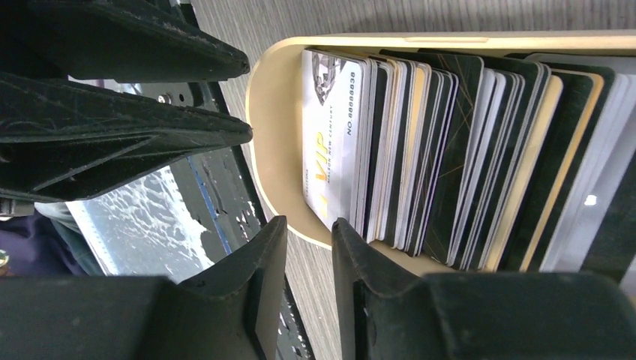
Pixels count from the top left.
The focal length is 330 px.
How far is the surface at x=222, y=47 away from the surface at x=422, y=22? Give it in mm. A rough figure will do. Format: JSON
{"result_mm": 86}

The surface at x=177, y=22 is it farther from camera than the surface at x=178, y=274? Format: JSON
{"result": false}

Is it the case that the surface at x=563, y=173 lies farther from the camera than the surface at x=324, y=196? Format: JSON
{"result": false}

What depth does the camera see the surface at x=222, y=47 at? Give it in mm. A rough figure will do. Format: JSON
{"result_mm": 127}

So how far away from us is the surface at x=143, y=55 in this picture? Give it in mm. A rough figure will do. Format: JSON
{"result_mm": 122}

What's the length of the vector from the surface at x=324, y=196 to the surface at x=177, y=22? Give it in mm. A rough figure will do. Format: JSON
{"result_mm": 99}

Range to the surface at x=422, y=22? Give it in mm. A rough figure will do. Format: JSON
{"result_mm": 140}

